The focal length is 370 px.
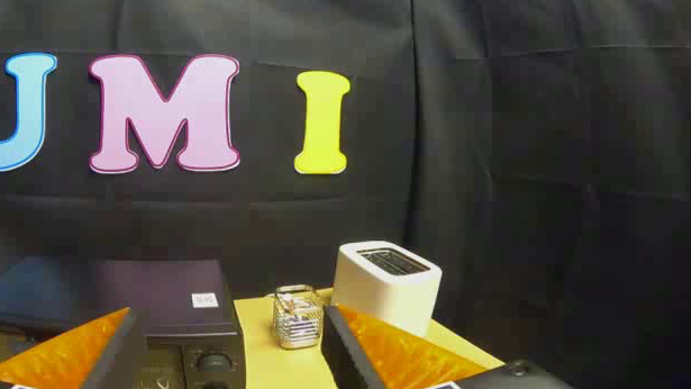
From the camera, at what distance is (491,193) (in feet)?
3.553

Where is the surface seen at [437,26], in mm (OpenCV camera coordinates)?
(350, -616, 1095)

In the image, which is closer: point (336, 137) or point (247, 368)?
point (247, 368)

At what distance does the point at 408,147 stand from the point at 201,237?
698 millimetres

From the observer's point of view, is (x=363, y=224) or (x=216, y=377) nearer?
(x=216, y=377)

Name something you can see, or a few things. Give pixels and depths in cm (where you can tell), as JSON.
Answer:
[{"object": "black boxy toaster oven", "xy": [163, 293], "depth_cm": 38.9}, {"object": "small wire-wrapped glass jar", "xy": [296, 317]}, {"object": "white slotted toaster", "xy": [385, 286], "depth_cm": 56.5}]

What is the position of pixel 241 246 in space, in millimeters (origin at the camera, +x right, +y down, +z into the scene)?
(-255, 154, 889)

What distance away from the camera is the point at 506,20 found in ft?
3.090

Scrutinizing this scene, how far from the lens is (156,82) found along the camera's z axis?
0.720m

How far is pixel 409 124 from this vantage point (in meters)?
1.150

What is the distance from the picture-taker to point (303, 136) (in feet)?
3.107

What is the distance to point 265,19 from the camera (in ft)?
2.764

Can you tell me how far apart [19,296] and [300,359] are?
1.454ft

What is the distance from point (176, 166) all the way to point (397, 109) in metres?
0.685

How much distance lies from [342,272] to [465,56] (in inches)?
33.70

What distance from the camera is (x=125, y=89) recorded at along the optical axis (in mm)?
682

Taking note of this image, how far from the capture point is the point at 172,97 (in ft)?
2.448

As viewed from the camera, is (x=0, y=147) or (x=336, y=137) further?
(x=336, y=137)
